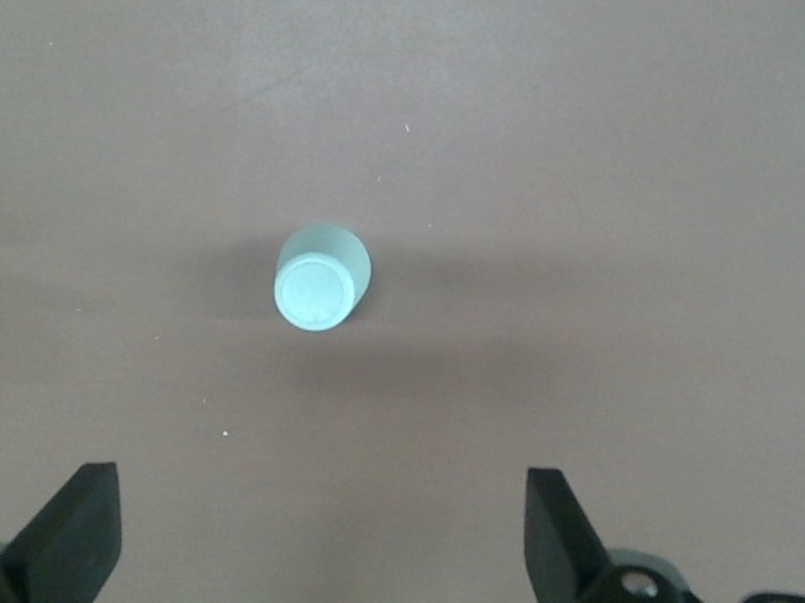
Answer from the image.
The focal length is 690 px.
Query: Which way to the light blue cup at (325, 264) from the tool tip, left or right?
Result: Should be left.
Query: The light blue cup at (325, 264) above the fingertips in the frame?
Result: Yes.
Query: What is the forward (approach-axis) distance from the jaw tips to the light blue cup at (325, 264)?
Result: 31.7 cm.
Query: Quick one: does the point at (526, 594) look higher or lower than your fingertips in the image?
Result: The point at (526, 594) is lower in the image.
